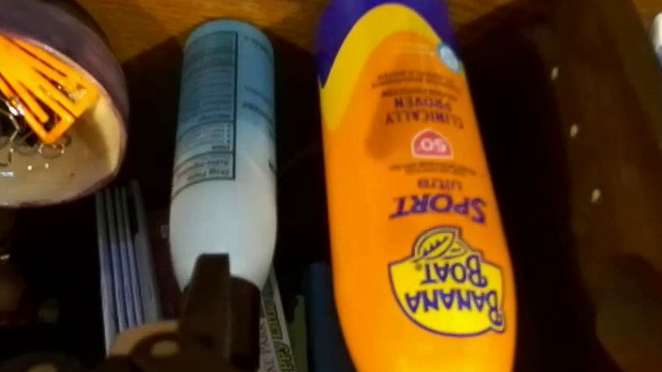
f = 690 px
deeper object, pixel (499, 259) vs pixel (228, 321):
pixel (499, 259)
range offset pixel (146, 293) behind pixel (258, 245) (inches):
3.9
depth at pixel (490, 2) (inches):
11.6
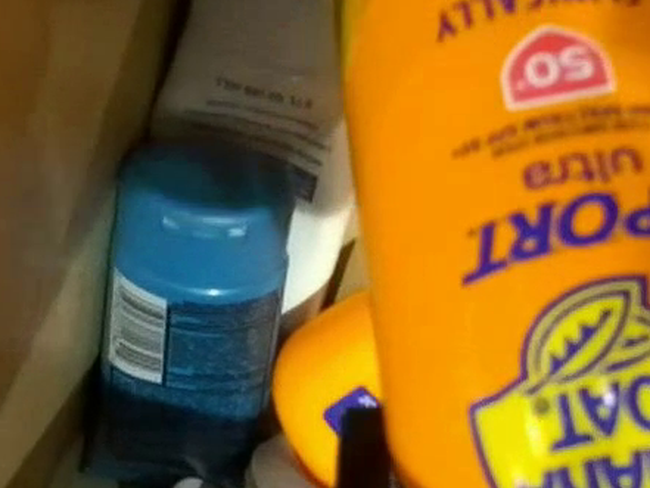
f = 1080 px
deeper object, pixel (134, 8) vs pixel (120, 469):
pixel (120, 469)
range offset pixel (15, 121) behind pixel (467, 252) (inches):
1.5
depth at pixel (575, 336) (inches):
5.1
